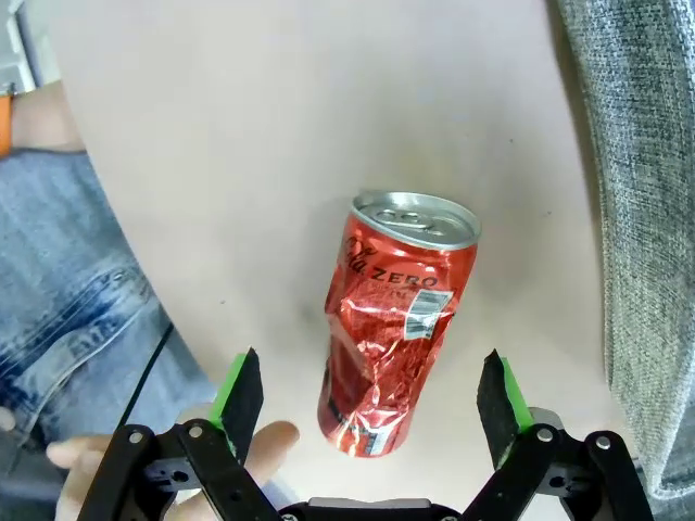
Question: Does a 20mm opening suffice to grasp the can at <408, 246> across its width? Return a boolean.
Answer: False

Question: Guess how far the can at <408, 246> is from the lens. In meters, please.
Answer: 0.128m

